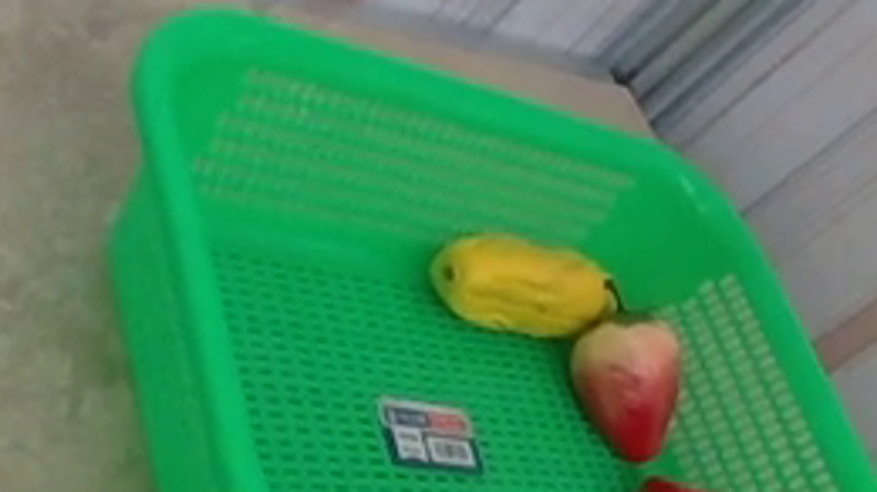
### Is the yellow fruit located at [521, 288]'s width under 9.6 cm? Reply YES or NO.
YES

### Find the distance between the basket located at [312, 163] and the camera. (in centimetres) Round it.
Approximately 59 cm.

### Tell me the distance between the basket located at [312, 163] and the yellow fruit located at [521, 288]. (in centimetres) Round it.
About 13 cm, straight-line.

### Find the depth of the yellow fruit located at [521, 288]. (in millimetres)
Its depth is about 643 mm.

